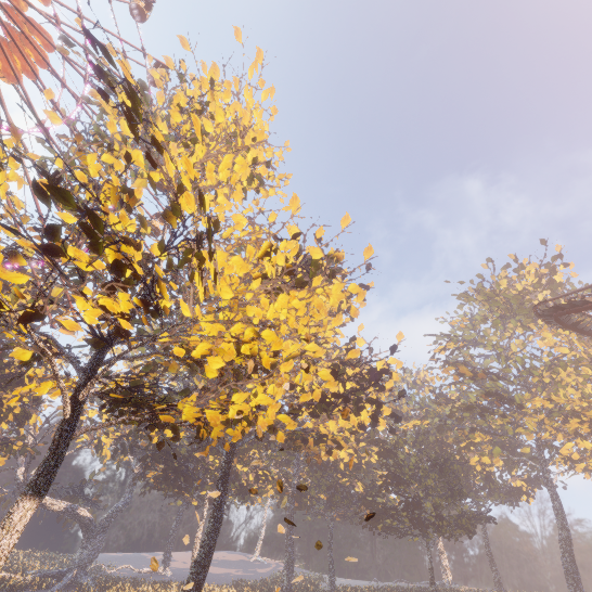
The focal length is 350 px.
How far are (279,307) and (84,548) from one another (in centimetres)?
5542

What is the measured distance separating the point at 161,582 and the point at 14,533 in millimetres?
54135

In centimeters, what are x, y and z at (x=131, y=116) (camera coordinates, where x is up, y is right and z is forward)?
(403, -369, 827)

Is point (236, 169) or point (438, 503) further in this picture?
point (438, 503)

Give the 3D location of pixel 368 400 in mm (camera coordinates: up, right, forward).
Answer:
(-7845, 5433, 25223)

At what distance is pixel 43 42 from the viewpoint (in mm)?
24466

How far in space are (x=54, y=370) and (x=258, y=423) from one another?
5.83 m

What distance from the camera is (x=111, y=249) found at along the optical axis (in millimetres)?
7958

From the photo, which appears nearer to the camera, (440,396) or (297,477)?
(297,477)

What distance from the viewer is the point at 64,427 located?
9.36 m

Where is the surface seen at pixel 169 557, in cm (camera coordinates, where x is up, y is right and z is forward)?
(-4785, -2285, 6192)

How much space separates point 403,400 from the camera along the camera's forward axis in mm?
58122

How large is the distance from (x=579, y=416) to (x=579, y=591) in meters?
17.2

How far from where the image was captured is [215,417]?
11.3 m

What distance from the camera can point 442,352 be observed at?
167 ft

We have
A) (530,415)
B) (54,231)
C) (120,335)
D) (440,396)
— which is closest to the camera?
(54,231)

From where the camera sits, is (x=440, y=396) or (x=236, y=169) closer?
(x=236, y=169)

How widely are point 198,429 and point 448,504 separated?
3654 centimetres

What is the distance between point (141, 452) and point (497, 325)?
62739 mm

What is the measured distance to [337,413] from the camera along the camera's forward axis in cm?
2612

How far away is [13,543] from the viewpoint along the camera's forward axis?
25.4ft

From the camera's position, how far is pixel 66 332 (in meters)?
26.0

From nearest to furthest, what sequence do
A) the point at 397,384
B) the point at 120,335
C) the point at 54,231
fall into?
the point at 54,231 < the point at 120,335 < the point at 397,384
